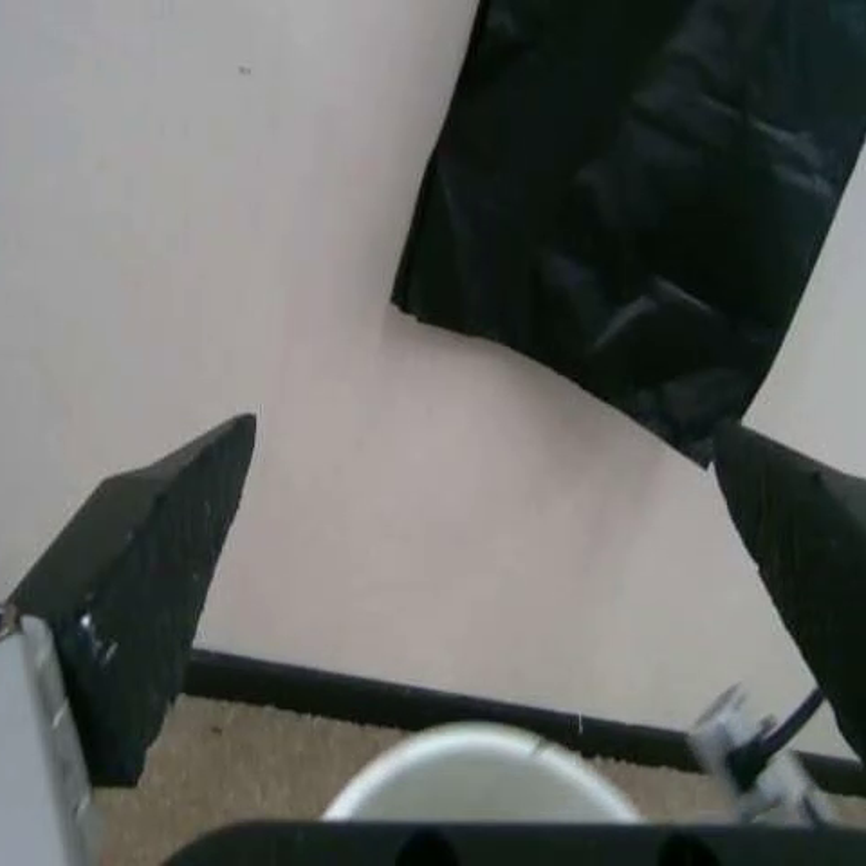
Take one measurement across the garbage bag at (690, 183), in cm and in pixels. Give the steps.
Real size ≈ 28.6 cm
Endpoints: (457, 85), (823, 239)
Apparent size = √((823 − 457)² + (239 − 85)²) = 397 px
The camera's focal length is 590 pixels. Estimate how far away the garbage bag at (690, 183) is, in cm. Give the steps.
Distance from the camera = focal length × real size / apparent size = 590 × 28.6 / 397 = 42.5 cm
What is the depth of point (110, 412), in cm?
50.3
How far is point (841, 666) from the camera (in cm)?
9.1
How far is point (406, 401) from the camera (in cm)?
54.1
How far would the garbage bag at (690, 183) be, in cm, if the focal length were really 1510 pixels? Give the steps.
Distance from the camera = focal length × real size / apparent size = 1510 × 28.6 / 397 = 108.8 cm
